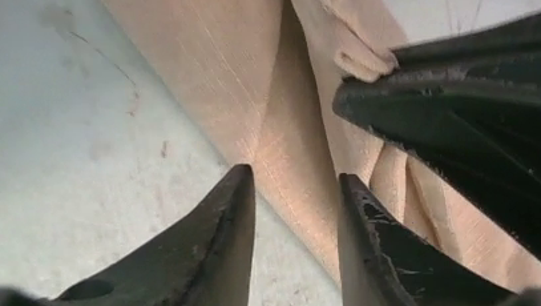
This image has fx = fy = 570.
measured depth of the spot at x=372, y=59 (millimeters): 140
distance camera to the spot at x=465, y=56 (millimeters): 133
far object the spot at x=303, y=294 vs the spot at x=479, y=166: spot at x=303, y=294
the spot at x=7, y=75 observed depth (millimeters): 164
